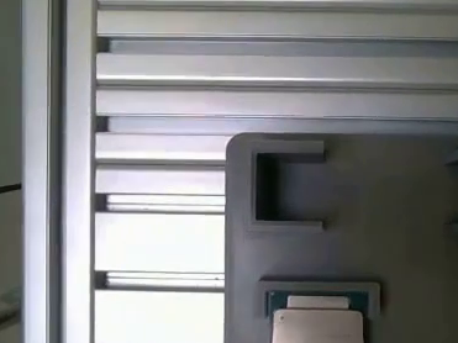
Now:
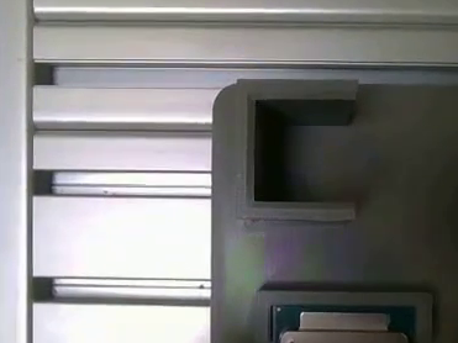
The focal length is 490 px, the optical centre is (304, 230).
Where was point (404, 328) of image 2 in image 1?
[360, 307]
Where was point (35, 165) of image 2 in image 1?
[96, 190]
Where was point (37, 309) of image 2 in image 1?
[97, 295]
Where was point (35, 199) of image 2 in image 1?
[96, 214]
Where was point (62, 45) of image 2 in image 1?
[117, 102]
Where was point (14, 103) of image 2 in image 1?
[81, 144]
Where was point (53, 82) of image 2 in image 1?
[108, 129]
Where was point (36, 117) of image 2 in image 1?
[97, 155]
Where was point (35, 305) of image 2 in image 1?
[96, 292]
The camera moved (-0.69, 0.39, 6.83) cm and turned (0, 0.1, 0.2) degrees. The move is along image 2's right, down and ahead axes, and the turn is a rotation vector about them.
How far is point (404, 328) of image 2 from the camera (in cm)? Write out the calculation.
Same point in image 1: (360, 307)
Lens distortion: small
Without the rotation = (360, 307) rotated by (0, -0.1, -0.2) degrees = (359, 307)
Parallax in x = 359 - 404 = -45 px
Pixels from centre = 359 - 304 = 55 px
Depth = (focal length * move right - pixels from centre * move ahead) / parallax = (490 * (-0.69) - 55 * 6.83) / (-45) = (-338.1 - 375.65) / (-45) = -713.75 / (-45) = 15.9 cm
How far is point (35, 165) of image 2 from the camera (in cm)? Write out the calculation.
Same point in image 1: (96, 190)
Lens distortion: small
Without the rotation = (96, 190) rotated by (0, -0.1, -0.2) degrees = (95, 191)
Parallax in x = 95 - 35 = 60 px
Pixels from centre = 95 - 304 = -209 px
Depth = (focal length * move right - pixels from centre * move ahead) / parallax = (490 * (-0.69) - (-209) * 6.83) / 60 = (-338.1 - (-1427.47)) / 60 = 1089.37 / 60 = 18.2 cm
